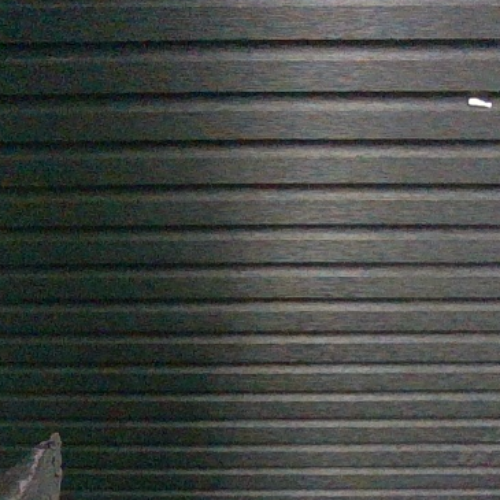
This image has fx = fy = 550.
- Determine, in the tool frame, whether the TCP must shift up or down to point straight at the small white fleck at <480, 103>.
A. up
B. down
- A
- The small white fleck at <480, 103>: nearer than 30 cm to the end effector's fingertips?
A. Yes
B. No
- A
